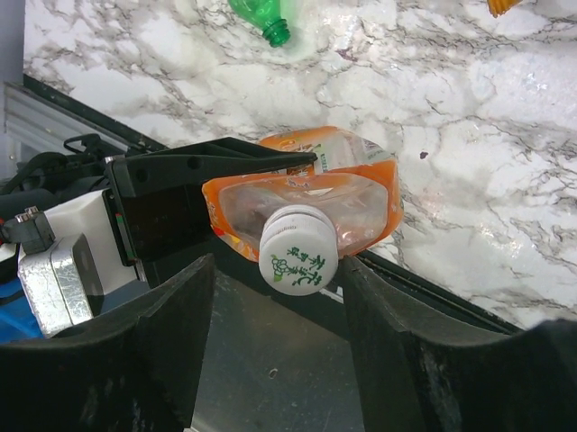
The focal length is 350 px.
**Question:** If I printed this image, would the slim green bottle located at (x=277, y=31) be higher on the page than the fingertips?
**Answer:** yes

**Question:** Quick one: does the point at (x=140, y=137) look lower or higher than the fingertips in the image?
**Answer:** higher

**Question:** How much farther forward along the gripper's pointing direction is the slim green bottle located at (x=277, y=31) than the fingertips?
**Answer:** 33.7 centimeters

